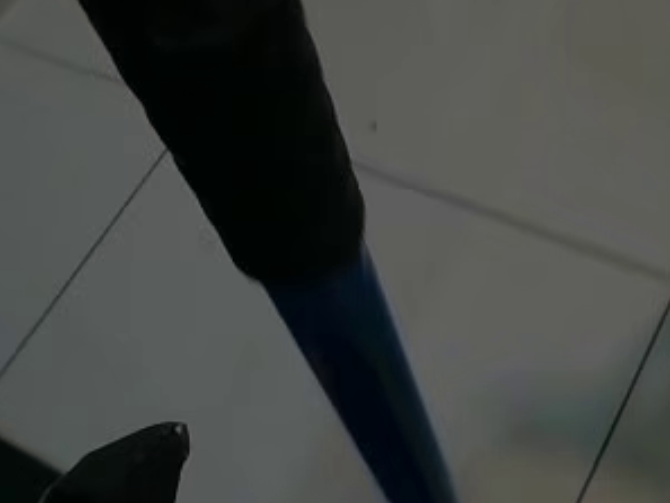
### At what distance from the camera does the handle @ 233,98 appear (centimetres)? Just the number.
10.3

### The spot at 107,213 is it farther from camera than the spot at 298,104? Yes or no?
yes

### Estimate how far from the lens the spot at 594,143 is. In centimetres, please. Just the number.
90.3

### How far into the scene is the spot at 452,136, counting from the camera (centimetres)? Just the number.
94.9

